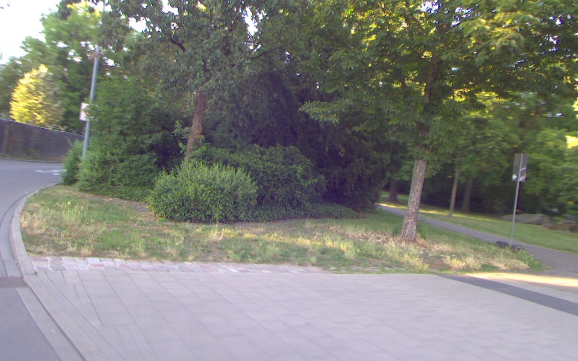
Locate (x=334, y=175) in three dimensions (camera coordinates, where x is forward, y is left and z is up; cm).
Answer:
(1774, -174, 20)

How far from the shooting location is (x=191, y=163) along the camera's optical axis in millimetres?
12950

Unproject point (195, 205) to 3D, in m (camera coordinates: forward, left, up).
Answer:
(10.11, 2.16, -0.55)

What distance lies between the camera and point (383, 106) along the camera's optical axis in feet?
36.8

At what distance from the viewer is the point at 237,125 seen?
17931 mm

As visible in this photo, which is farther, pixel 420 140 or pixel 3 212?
pixel 420 140

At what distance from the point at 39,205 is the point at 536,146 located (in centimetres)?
4071

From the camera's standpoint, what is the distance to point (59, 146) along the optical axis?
106 ft

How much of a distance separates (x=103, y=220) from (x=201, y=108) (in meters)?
5.43

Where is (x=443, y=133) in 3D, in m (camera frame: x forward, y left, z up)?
(11.64, -3.90, 1.14)

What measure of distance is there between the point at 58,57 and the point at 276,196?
43779 millimetres

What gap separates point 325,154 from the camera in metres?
17.9

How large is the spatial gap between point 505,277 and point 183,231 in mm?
6738

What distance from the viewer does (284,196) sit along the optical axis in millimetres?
13404

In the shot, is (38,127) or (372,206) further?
(38,127)

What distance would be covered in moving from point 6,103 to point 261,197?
33.7 meters

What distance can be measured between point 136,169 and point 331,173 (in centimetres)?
780

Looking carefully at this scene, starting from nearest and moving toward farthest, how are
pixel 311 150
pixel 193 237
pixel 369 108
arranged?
pixel 193 237, pixel 369 108, pixel 311 150

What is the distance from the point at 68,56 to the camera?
158 ft

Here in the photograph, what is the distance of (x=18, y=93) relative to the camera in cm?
3242

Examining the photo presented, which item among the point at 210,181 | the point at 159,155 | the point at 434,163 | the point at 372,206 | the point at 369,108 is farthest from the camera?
the point at 372,206

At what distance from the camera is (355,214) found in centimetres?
1726
